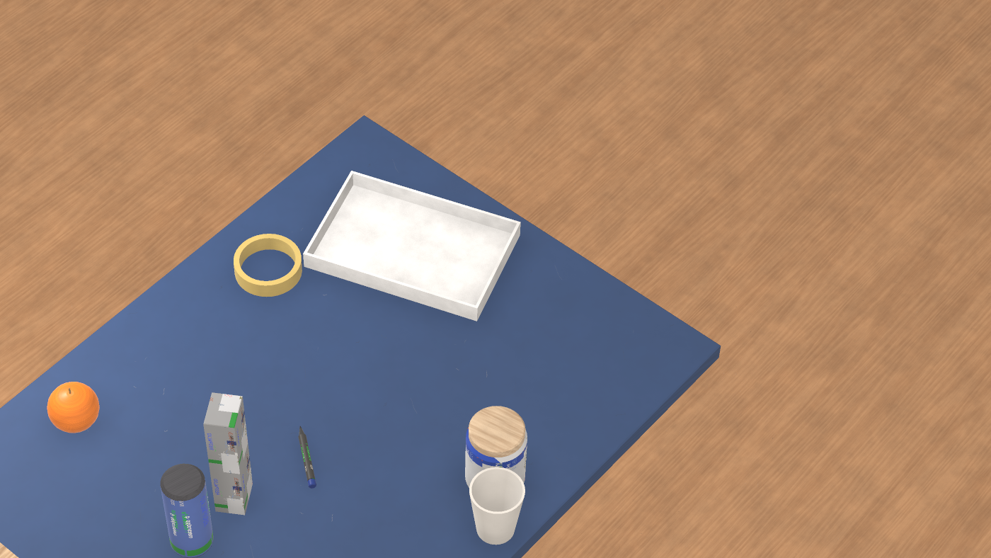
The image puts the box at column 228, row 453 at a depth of 2.57 meters.
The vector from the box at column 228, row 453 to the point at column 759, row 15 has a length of 2.09 meters.
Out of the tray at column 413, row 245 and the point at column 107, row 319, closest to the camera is the tray at column 413, row 245.
